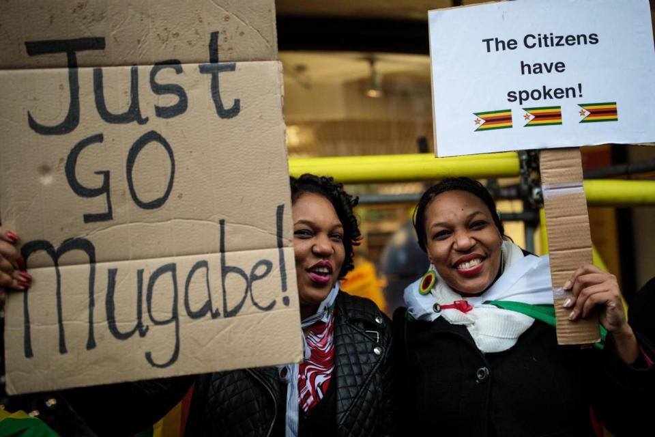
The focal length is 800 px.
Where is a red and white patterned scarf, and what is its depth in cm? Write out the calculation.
Location: (317, 364)
Edge pixels: (306, 412), (330, 311)
Size in the image = sqrt((330 - 306)**2 + (412 - 311)**2) = 104 px
Physical size ~ 24.9 cm
Depth = focal length * physical size / size in the image = 800 * 24.9 / 104 = 191.5 cm
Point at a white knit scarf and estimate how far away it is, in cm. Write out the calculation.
Location: (488, 316)
Edge pixels: (414, 317), (550, 285)
Size in the image = sqrt((550 - 414)**2 + (317 - 285)**2) = 140 px
Physical size ~ 34.1 cm
Depth = focal length * physical size / size in the image = 800 * 34.1 / 140 = 194.9 cm
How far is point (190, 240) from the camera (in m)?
1.565
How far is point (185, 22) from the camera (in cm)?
159.1
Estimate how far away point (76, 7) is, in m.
1.574
